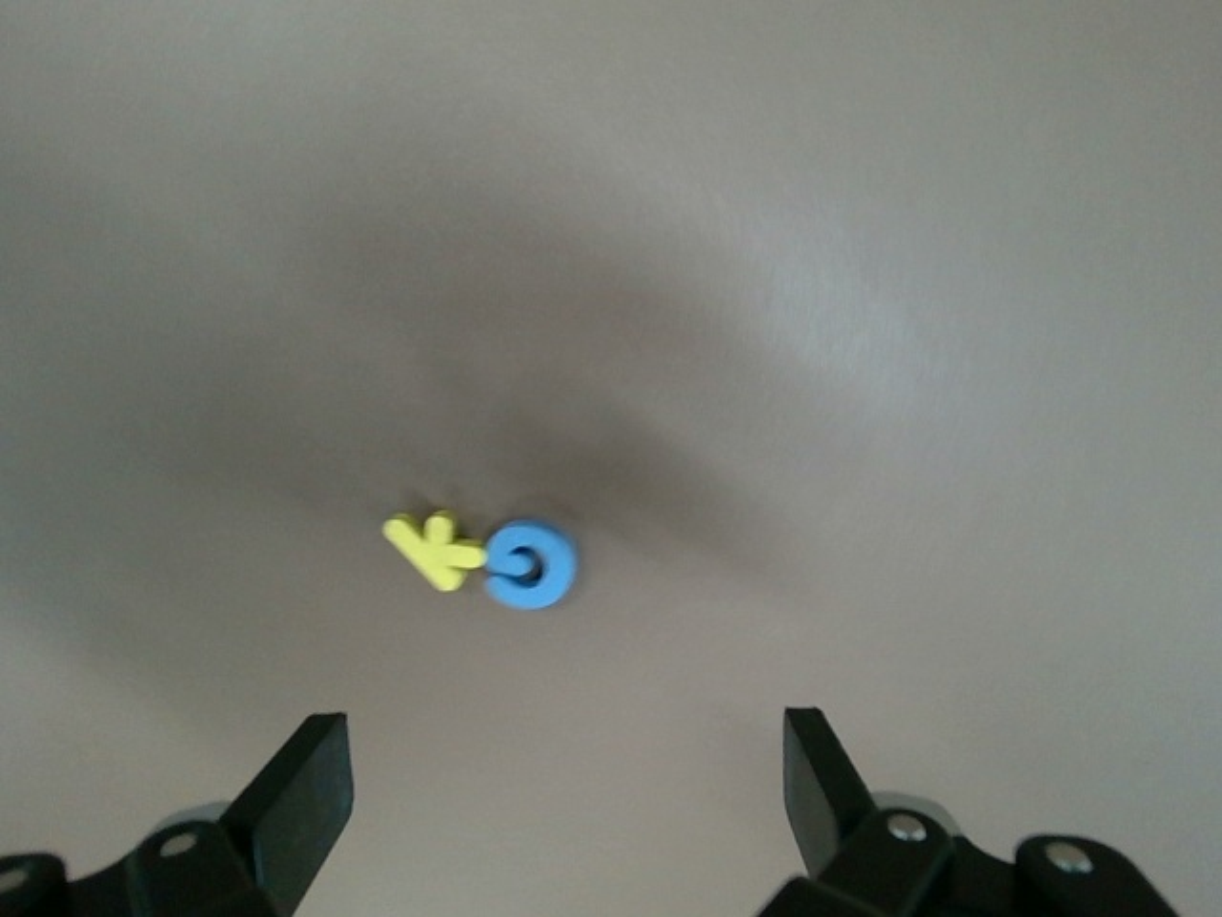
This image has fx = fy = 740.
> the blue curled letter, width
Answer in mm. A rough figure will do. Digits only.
32
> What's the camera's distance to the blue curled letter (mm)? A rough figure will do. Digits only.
267
